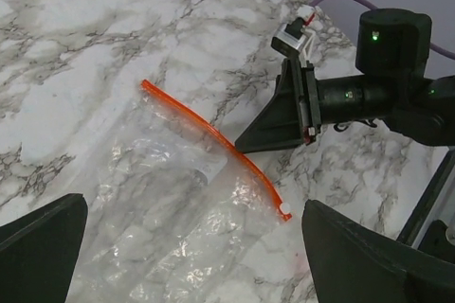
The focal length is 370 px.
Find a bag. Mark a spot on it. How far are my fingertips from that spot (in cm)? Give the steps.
Where the fingertips would meet: pixel (190, 209), depth ≈ 14.9 cm
Bag: pixel (179, 203), depth ≈ 44.8 cm
Ahead = object depth - fingertip depth = 44.8 - 14.9 = 29.9 cm
Right of the fingertips ≈ -2.6 cm
Down from the fingertips ≈ 3.0 cm
Straight-line distance = √(ahead² + right² + down²) = √(29.9² + (-2.6)² + 3.0²) = 30.2 cm
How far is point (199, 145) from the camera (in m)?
0.490
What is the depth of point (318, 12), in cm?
70.2
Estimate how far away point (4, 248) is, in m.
0.091
